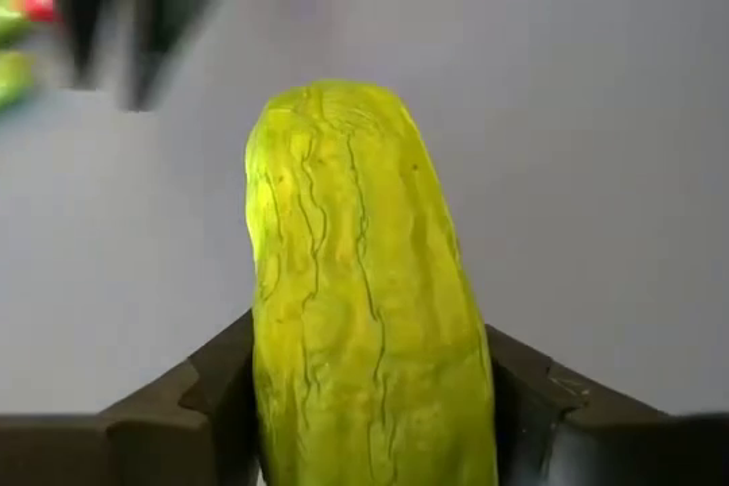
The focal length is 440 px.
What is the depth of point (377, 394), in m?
0.065
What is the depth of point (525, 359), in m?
0.075
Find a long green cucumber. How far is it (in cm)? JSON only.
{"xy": [367, 270], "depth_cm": 7.1}
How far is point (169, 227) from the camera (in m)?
0.322
